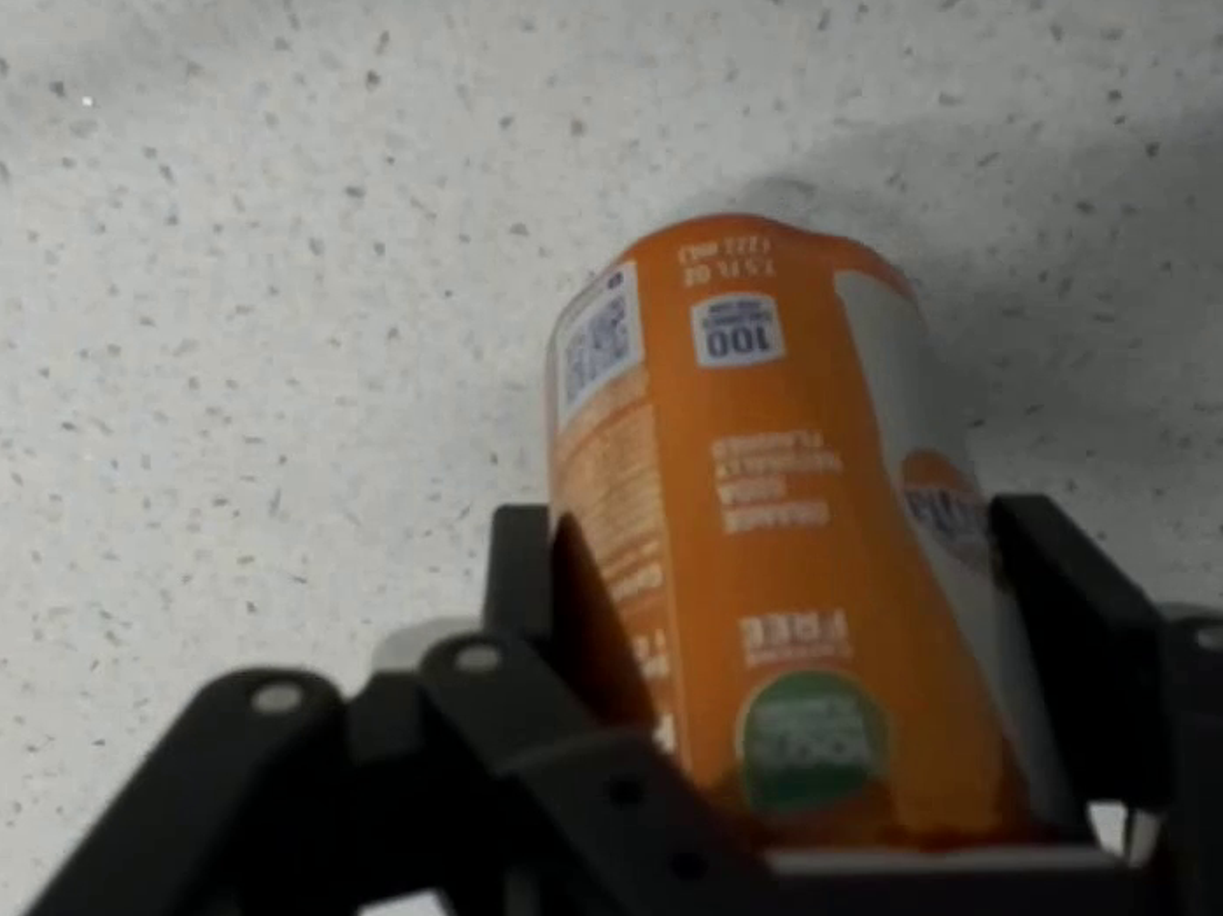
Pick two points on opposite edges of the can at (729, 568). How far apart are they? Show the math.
Physical size ≈ 5.1 cm
Edges: (576, 611), (985, 497)
Apparent size = √((985 - 576)² + (611 - 497)²) = 425 px
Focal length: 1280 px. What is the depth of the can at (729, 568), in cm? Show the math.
Depth = focal length · physical size / apparent size = 1280 · 5.1 / 425 = 15.4 cm
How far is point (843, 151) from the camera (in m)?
0.203
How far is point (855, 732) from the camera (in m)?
0.124
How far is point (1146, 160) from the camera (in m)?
0.200
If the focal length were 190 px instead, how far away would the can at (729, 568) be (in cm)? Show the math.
Depth = focal length · physical size / apparent size = 190 · 5.1 / 425 = 2.3 cm
